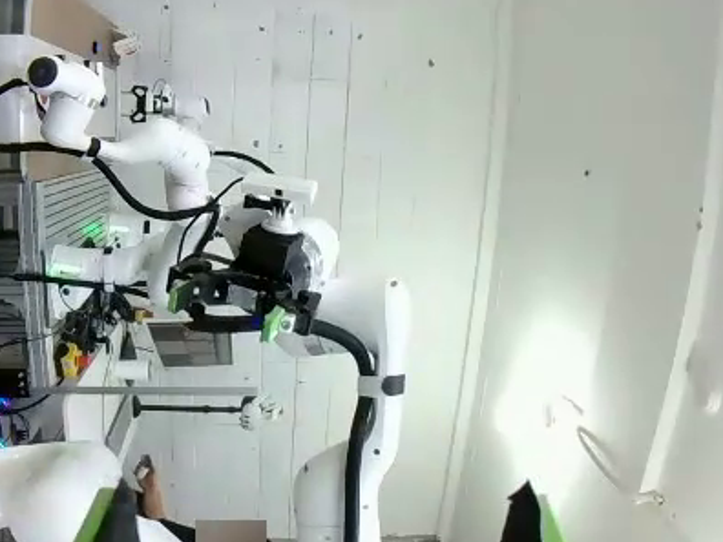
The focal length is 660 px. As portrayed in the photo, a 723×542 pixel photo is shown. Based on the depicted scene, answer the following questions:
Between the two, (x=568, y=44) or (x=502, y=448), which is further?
(x=502, y=448)

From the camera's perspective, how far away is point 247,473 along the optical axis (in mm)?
3709

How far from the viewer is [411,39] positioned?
3.32m

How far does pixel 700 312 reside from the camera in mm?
2070

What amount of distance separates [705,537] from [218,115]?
2835mm

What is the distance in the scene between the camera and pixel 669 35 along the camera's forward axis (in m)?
2.18

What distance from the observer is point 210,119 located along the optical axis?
3.23m

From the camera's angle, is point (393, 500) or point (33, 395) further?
point (393, 500)

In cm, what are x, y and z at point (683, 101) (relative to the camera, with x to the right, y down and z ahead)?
(115.3, -62.0, 213.7)

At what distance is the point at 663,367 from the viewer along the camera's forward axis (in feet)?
7.36

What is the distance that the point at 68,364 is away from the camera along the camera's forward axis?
1.81 m

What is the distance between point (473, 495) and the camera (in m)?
3.69

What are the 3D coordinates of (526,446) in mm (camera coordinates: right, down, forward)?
(840, 857, 3176)

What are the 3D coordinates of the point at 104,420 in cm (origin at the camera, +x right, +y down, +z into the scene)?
(-89.0, 51.5, 215.0)

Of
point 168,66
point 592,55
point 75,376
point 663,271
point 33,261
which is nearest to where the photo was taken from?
point 33,261

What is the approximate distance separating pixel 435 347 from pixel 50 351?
7.939 ft

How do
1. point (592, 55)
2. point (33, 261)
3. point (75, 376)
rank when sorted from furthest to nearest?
point (592, 55) > point (75, 376) > point (33, 261)

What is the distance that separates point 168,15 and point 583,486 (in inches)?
115.78

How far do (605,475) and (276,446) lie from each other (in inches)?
75.40

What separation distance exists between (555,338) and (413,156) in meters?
1.20

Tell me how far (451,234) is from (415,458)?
137.6 centimetres

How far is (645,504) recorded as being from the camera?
2248 mm

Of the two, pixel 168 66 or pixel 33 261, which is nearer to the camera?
pixel 33 261
